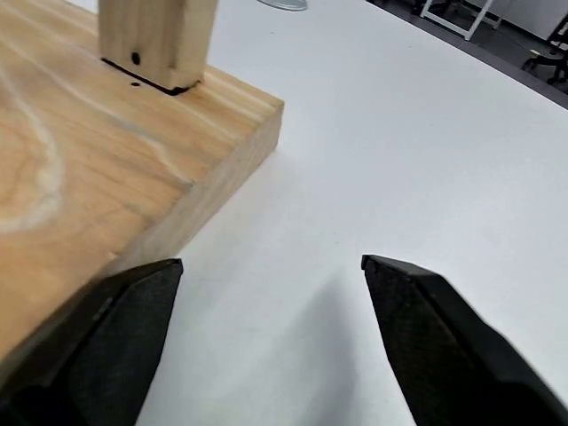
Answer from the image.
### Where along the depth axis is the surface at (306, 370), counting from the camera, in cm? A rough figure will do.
Approximately 10 centimetres.

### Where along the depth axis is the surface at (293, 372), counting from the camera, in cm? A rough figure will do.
Approximately 10 centimetres.

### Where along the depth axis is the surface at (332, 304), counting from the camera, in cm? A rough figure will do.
Approximately 12 centimetres.

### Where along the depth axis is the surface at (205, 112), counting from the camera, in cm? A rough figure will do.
Approximately 14 centimetres.

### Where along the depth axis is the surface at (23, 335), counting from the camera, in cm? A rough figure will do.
Approximately 7 centimetres.

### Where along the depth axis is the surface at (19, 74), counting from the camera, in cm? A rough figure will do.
Approximately 13 centimetres.

